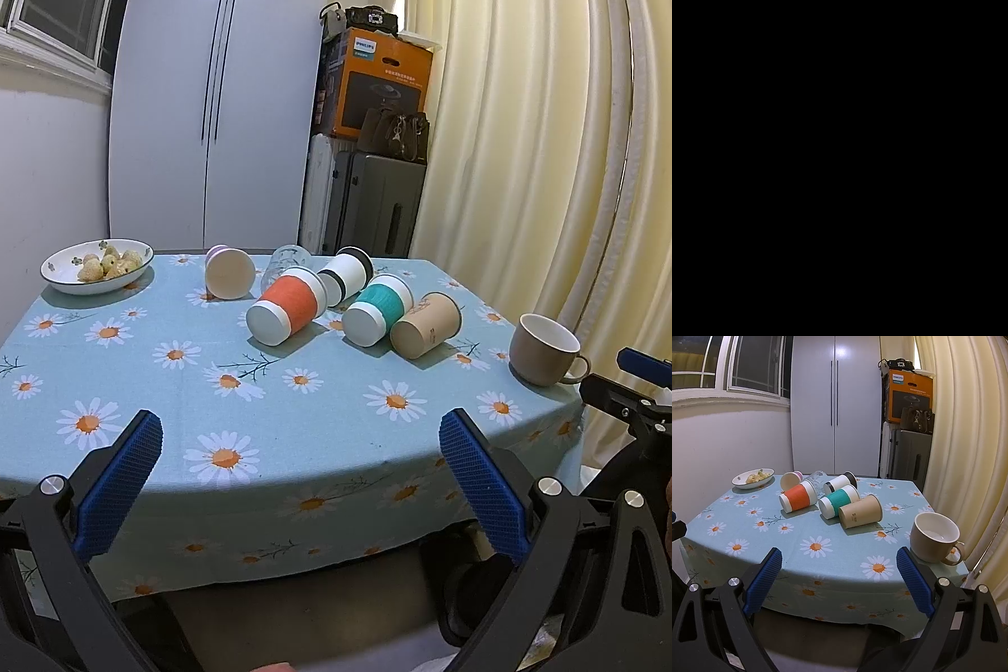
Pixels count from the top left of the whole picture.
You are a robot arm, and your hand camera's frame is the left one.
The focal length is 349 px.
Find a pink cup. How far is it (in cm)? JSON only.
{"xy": [230, 271], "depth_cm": 48.8}
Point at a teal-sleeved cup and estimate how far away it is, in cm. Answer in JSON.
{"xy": [378, 309], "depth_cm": 41.6}
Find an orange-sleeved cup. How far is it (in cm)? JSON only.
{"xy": [287, 312], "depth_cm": 39.5}
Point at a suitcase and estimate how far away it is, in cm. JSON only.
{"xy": [375, 211], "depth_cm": 134.8}
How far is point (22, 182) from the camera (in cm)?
66.9
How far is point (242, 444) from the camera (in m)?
0.28
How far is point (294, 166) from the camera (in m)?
1.65
